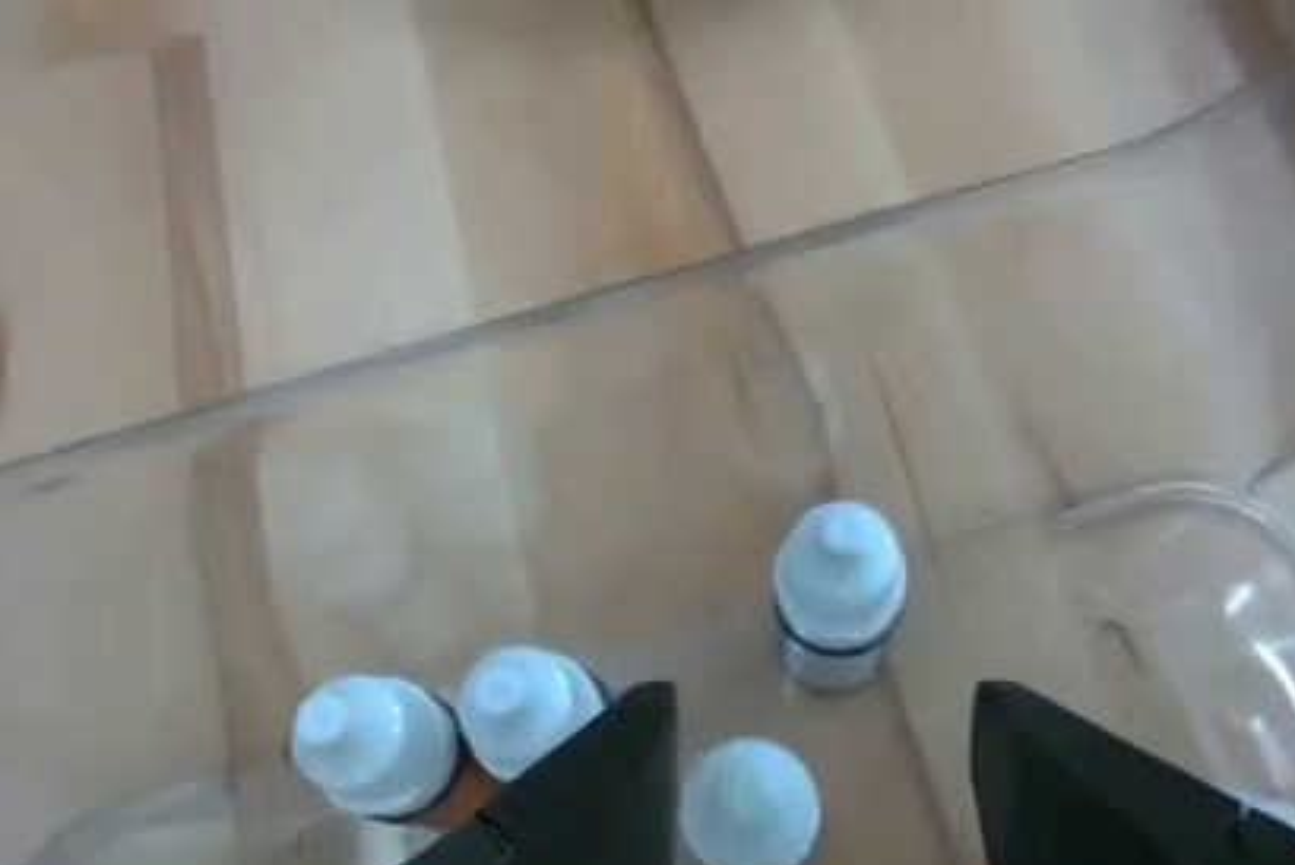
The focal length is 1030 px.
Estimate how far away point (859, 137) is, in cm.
20.7
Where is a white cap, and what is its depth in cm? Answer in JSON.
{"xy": [748, 790], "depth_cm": 12.5}
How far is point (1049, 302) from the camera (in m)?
0.19
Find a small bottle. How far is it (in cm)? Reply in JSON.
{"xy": [840, 568], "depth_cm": 13.1}
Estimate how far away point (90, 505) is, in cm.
18.5
